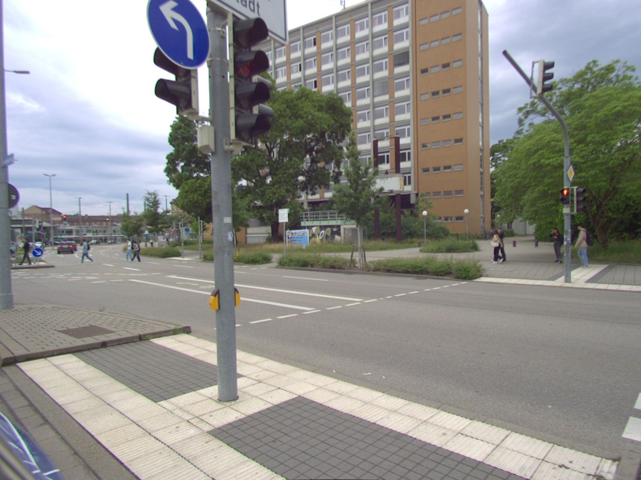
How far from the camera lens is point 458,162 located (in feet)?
185

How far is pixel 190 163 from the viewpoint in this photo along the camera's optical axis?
44393 millimetres

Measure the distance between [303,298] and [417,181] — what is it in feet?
170

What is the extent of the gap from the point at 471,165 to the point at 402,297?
172 feet

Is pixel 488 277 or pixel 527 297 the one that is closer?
pixel 527 297

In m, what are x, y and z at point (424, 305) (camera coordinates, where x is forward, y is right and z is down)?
(9.71, 2.55, 1.57)

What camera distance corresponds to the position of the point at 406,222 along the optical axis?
42617 millimetres

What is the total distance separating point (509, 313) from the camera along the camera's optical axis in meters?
8.49

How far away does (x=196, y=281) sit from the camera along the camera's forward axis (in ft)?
57.5

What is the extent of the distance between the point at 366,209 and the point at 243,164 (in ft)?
81.0

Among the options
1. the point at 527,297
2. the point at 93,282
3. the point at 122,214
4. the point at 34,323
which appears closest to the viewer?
the point at 34,323

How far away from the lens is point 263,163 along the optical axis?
41.4 metres

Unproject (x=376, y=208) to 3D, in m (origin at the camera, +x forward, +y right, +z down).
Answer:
(19.34, 2.75, -1.49)

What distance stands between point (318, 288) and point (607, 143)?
1231cm

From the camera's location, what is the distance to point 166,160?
1855 inches

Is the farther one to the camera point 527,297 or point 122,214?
point 122,214

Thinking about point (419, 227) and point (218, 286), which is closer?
point (218, 286)

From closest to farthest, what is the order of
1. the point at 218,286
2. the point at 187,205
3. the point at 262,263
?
the point at 218,286, the point at 262,263, the point at 187,205

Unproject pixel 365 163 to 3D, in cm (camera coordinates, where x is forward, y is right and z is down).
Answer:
(1883, 217, -354)

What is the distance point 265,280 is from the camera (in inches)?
686

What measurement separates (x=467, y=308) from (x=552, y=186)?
10.6 metres

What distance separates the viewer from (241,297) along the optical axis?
1212cm

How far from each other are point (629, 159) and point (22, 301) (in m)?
23.5
